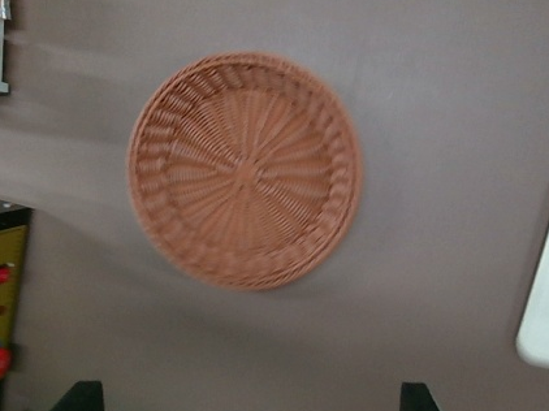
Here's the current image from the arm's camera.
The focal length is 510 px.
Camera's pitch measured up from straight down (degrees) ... 8
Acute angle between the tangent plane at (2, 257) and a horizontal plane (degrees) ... 89
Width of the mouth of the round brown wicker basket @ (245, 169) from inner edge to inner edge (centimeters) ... 27.6
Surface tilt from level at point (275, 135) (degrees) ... 2
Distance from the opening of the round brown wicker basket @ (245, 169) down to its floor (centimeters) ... 4.4
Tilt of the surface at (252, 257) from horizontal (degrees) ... 33
